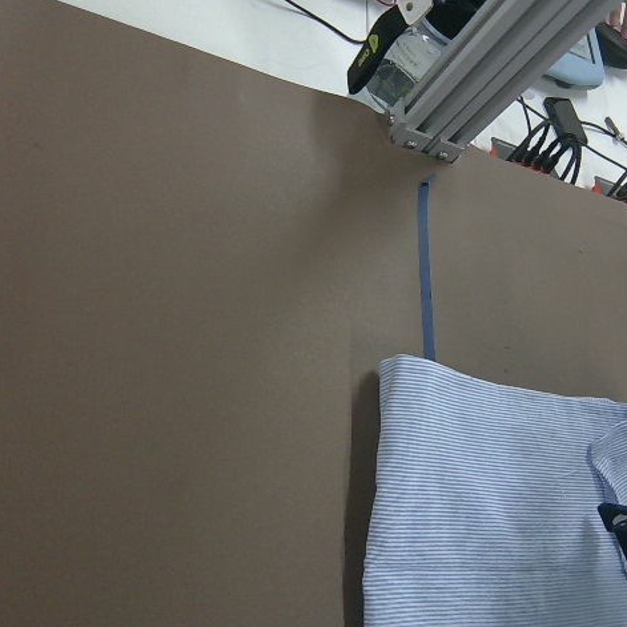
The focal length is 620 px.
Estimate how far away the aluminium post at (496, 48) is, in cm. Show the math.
True size: about 6.3 cm
Opposite edges: (470, 21), (530, 84)
Size in the image = sqrt((530 - 470)^2 + (84 - 21)^2) = 87 px
Distance from the camera = focal length * true size / size in the image = 620 * 6.3 / 87 = 44.9 cm
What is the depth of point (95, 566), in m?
0.313
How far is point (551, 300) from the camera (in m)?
0.563
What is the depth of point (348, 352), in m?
0.434
